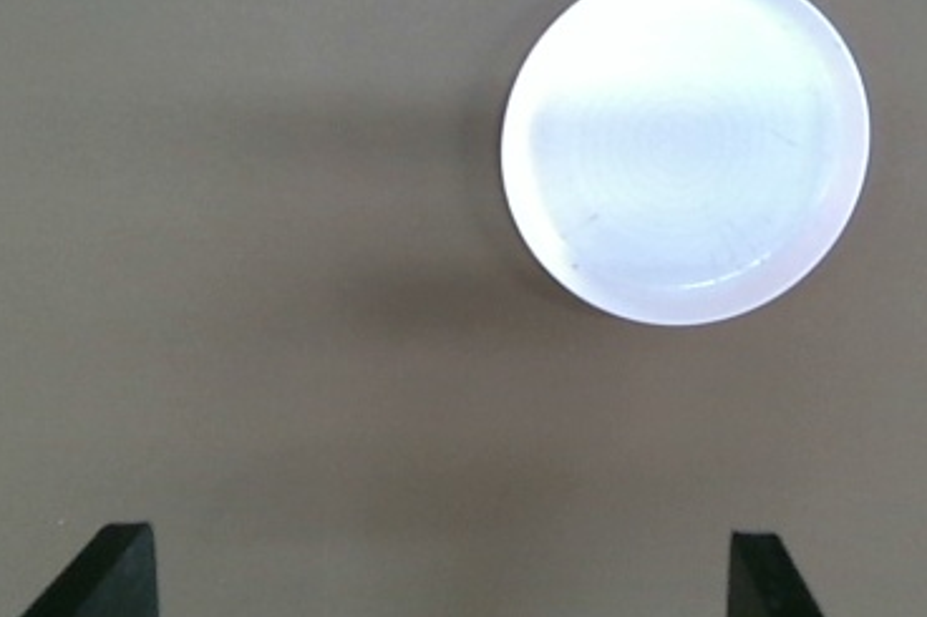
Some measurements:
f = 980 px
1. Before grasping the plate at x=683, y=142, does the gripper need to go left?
no
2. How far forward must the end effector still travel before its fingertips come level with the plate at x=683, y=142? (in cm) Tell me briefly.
That'd be 33.9 centimeters.
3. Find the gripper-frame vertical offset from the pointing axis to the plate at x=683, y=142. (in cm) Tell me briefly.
Moving 5.0 centimeters up aligns it.
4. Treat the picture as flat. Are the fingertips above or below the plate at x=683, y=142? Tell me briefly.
In the picture, the fingertips are below the plate at x=683, y=142.
